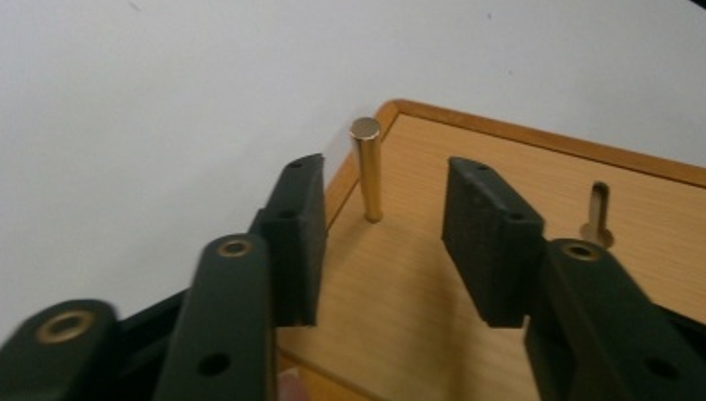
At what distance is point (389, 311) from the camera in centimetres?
11.4

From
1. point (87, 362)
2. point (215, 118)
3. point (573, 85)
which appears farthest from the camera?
point (573, 85)

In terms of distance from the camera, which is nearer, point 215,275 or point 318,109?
point 215,275

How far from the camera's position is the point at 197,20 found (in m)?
0.190

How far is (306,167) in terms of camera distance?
0.327 ft

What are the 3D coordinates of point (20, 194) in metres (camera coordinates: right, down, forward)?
(-0.113, -0.002, 0.133)

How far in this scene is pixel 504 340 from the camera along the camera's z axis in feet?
0.356

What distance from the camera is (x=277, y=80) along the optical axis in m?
0.181

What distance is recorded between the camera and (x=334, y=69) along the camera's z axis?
0.625ft

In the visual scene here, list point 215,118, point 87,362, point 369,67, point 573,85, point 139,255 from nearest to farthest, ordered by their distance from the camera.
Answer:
point 87,362
point 139,255
point 215,118
point 369,67
point 573,85

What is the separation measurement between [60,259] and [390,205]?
113 millimetres

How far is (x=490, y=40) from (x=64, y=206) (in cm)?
22.9

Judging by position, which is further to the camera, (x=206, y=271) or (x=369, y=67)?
(x=369, y=67)

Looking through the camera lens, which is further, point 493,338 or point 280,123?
point 280,123

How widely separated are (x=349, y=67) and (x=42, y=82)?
0.423ft

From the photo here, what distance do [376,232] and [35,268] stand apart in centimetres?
11.0

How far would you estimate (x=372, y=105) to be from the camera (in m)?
0.184

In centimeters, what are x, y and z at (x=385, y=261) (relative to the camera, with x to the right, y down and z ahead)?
(1.1, 2.0, 12.8)

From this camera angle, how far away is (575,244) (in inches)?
2.86

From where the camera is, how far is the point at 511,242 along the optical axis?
0.076m

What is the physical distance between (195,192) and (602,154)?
0.172 metres

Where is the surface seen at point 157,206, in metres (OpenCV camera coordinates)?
(-0.071, 0.002, 0.142)

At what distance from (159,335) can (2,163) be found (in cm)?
12.0
